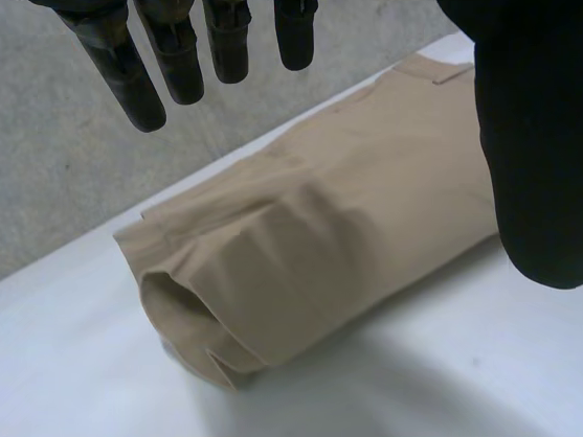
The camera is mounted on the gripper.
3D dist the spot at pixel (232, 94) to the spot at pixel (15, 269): 43.0 centimetres
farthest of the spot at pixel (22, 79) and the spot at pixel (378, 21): The spot at pixel (378, 21)
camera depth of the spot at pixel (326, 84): 77.3 centimetres
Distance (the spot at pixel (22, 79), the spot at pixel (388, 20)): 63.6 centimetres
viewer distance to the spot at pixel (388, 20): 80.0 centimetres
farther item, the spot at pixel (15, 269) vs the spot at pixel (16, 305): The spot at pixel (15, 269)
